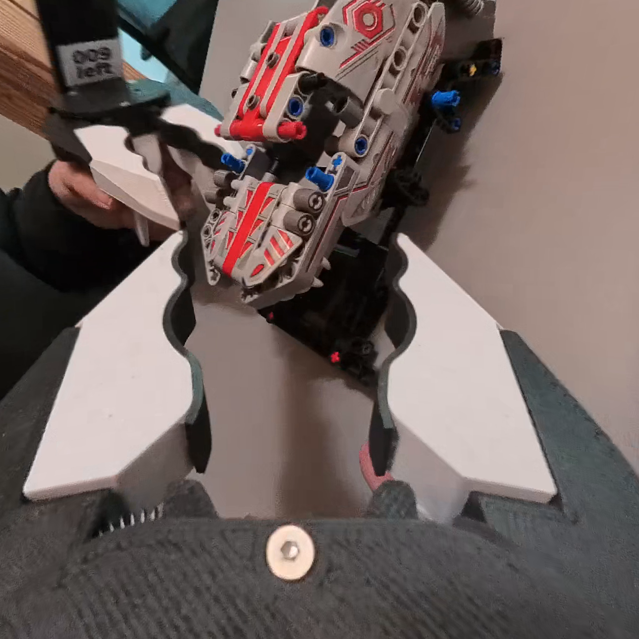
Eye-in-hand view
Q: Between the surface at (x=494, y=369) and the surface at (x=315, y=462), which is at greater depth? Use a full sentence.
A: Between the surface at (x=494, y=369) and the surface at (x=315, y=462), the one lying at greater depth is the surface at (x=315, y=462).
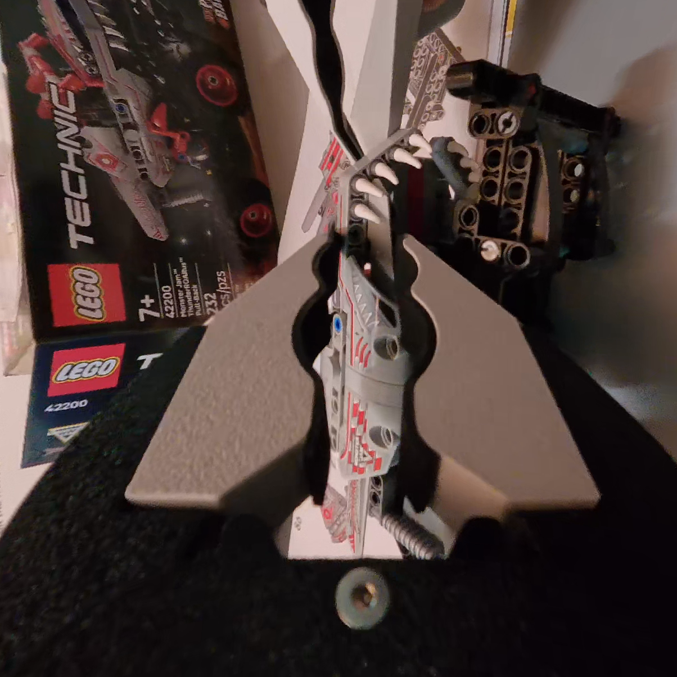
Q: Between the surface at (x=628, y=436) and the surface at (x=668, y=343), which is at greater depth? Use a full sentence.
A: Between the surface at (x=628, y=436) and the surface at (x=668, y=343), the one lying at greater depth is the surface at (x=668, y=343).
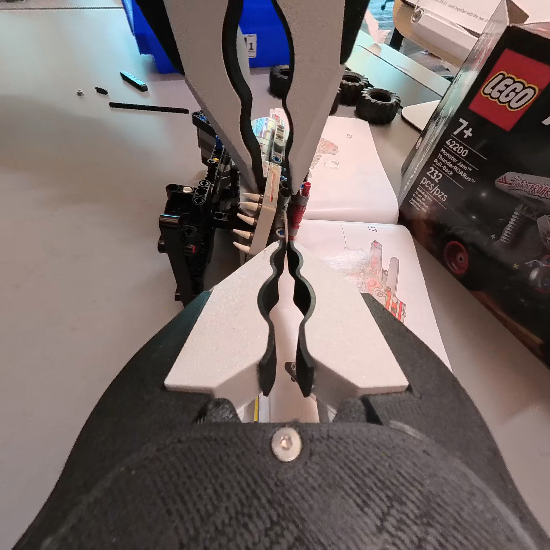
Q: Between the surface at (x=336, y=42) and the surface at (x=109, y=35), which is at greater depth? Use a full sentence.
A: Between the surface at (x=336, y=42) and the surface at (x=109, y=35), the one lying at greater depth is the surface at (x=109, y=35).
